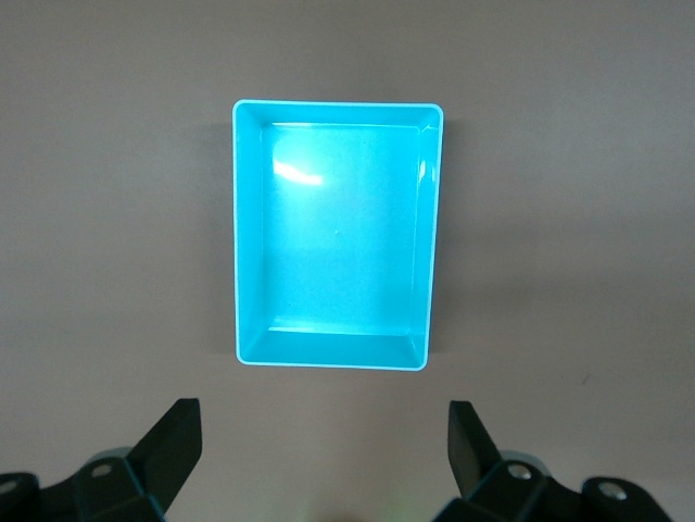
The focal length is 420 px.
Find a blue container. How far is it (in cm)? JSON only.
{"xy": [337, 179], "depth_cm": 59.2}
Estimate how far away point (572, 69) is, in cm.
56.1
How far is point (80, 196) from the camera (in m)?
0.60
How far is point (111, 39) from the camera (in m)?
0.56
